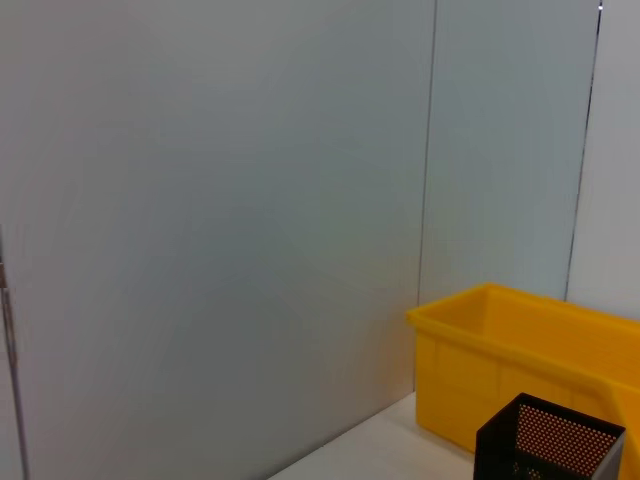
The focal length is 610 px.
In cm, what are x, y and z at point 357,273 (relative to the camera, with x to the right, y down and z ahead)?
(4.1, 2.8, 55.8)

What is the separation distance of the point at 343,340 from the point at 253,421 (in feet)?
0.374

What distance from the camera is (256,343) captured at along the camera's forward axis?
1.587 feet

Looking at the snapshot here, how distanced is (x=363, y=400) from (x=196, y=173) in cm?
30.4

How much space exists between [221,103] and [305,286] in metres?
0.172

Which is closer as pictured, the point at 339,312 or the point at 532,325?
the point at 339,312

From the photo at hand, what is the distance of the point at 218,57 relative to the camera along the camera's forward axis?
41.1 centimetres

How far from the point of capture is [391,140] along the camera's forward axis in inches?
21.97

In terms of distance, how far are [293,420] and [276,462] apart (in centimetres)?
3.7

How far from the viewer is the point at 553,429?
0.425 meters

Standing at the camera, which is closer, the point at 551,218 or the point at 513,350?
the point at 513,350

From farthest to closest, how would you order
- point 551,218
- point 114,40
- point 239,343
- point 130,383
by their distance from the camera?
point 551,218 > point 239,343 > point 130,383 > point 114,40

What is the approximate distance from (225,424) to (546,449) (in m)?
0.236

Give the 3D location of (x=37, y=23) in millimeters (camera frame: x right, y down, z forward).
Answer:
(-146, -117, 327)

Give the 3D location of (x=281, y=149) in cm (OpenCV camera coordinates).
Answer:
(-2.4, -7.2, 46.5)

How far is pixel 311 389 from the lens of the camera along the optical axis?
0.542 m

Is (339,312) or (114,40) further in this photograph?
(339,312)

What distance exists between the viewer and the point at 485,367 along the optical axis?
51.8 centimetres

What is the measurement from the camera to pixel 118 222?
381 millimetres

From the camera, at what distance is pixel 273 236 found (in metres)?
0.476

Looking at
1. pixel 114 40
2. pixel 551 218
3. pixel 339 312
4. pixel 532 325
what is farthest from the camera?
pixel 551 218

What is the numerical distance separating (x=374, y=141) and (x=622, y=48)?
494mm

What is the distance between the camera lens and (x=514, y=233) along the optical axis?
771mm
